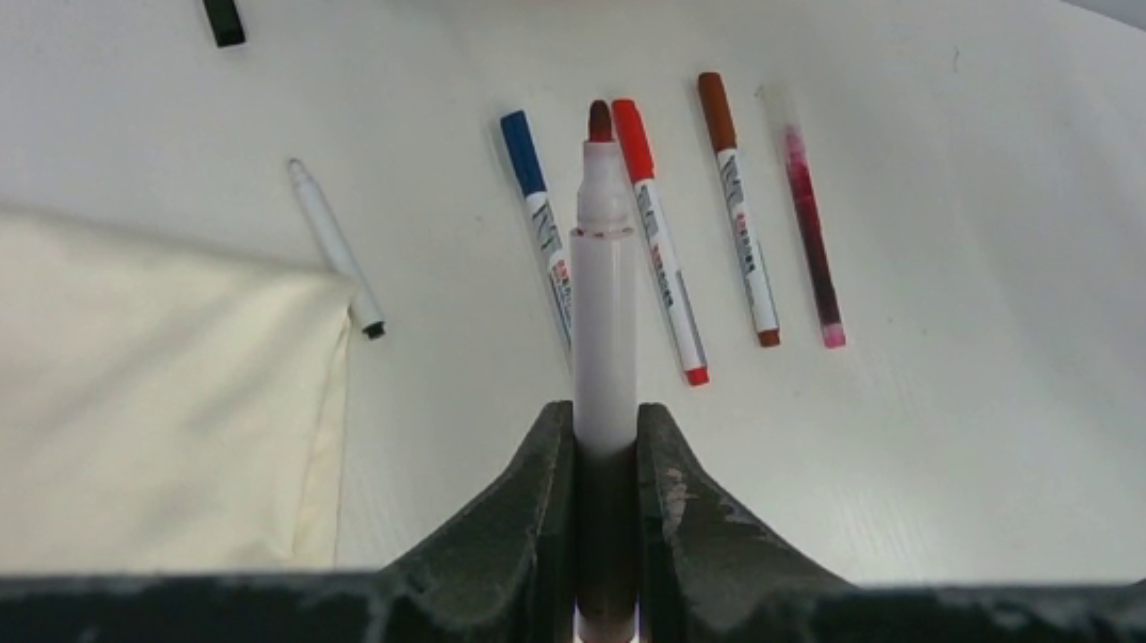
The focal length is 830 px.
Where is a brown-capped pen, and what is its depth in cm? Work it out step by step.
Location: (708, 84)
Edges: (708, 72), (771, 346)
Size in the image = sqrt((771 - 708)^2 + (346 - 72)^2) = 281 px
Physical size ≈ 14.0 cm
Depth = focal length * physical size / size in the image = 830 * 14.0 / 281 = 41.4 cm
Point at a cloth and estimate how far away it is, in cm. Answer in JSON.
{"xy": [135, 397], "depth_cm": 30.3}
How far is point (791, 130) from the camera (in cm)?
43.2
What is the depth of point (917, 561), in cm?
40.0
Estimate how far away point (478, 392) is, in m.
0.355
